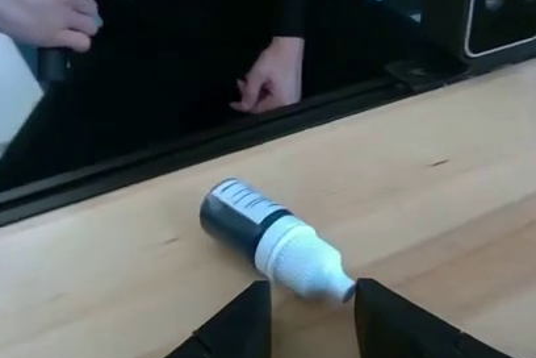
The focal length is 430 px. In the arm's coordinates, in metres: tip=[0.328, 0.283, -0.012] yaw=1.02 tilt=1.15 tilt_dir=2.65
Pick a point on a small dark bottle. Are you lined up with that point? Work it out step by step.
Small dark bottle: pixel (272, 240)
Going straight down, the gripper lands at: (323, 305)
Gap right in the image ≈ -0.011 m
Gap up in the image ≈ 0.010 m
Image right, in the arm's axes = (cos(yaw), sin(yaw)) = (cos(1.02), sin(1.02)) = (0.523, 0.852)
Image up, in the arm's axes = (-sin(yaw), cos(yaw)) = (-0.852, 0.523)
Move = gap right × image right + gap up × image up = -0.011 × (0.523, 0.852) + 0.010 × (-0.852, 0.523) = (-0.014, -0.004) m
Goal = tip + move = (0.328, 0.283) + (-0.014, -0.004) = (0.314, 0.279) m
Length of the move = √((-0.014)² + (-0.004)²) = 0.015 m
Lined up (within 0.02 m)? 0.015 < 0.02, so yes
